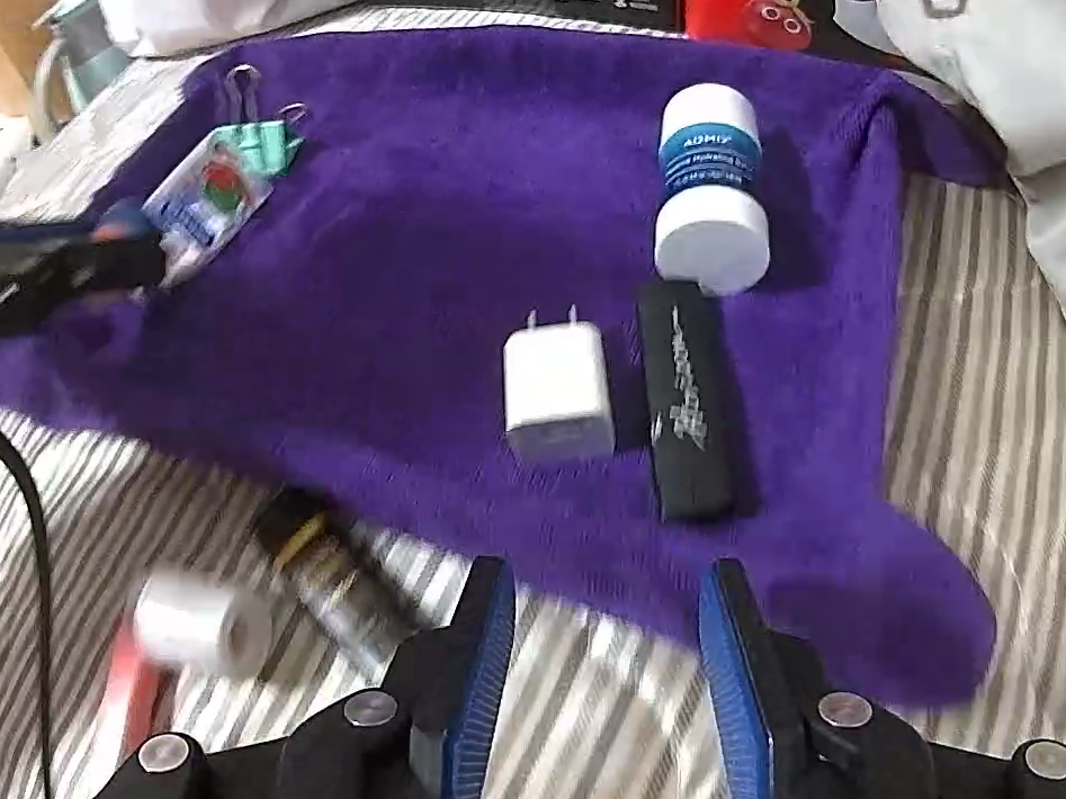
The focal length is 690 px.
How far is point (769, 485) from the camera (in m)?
0.185
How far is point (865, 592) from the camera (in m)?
0.139
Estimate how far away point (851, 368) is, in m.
0.179
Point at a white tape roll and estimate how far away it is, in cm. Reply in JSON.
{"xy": [189, 622], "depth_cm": 15.5}
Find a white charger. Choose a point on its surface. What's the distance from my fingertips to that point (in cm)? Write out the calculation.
Where the fingertips would meet: pixel (613, 591), depth ≈ 12.9 cm
White charger: pixel (558, 400), depth ≈ 17.9 cm
Forward = object depth - fingertip depth = 17.9 - 12.9 = 5.0 cm
Right of the fingertips ≈ -1.4 cm
Down from the fingertips ≈ -3.7 cm
Total distance = √(forward² + right² + down²) = √(5.0² + (-1.4)² + (-3.7)²) = 6.4 cm
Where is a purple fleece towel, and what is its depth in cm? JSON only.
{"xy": [477, 181], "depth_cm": 26.6}
